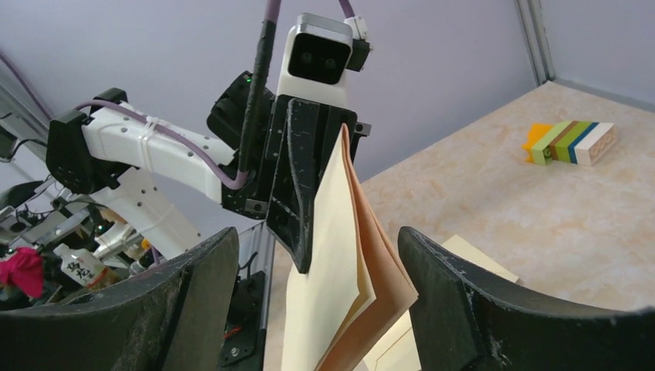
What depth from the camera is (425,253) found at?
112 mm

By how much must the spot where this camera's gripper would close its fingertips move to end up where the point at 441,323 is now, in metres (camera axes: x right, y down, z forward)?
(0.037, 0.019, -0.052)

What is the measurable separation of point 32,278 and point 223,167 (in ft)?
9.29

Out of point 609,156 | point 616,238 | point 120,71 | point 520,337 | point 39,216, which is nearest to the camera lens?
point 520,337

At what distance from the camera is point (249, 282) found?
69.2cm

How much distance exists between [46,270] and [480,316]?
3.34 m

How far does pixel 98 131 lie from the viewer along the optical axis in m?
0.39

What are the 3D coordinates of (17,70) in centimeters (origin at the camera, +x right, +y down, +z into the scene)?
(-64.1, -24.2, 68.3)

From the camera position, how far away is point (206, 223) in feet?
2.95

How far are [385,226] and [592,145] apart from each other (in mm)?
339

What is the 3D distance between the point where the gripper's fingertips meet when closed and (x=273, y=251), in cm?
64.8

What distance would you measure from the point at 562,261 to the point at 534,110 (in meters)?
0.38

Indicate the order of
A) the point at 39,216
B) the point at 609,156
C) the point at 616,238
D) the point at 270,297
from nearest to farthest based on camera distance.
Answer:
the point at 616,238, the point at 609,156, the point at 270,297, the point at 39,216

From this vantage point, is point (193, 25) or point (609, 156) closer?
point (609, 156)

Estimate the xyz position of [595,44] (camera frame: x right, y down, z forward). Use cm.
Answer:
(47.7, -25.6, 58.9)

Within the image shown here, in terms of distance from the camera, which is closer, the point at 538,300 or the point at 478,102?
the point at 538,300

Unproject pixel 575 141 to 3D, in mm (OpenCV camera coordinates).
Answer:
(373, -69, 497)

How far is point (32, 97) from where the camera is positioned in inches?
27.67

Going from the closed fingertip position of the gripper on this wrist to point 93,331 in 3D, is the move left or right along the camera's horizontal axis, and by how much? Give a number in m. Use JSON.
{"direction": "left", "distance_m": 0.035}

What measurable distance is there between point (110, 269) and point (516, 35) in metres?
1.24

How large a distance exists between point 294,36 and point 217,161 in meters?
0.20

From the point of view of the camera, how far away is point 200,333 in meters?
0.10

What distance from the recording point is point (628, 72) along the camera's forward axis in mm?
552

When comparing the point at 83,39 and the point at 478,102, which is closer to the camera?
the point at 83,39

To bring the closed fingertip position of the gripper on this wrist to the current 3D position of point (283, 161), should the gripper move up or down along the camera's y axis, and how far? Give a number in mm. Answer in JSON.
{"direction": "up", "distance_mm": 40}

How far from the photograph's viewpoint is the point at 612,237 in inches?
15.45

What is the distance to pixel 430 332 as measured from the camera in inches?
4.17
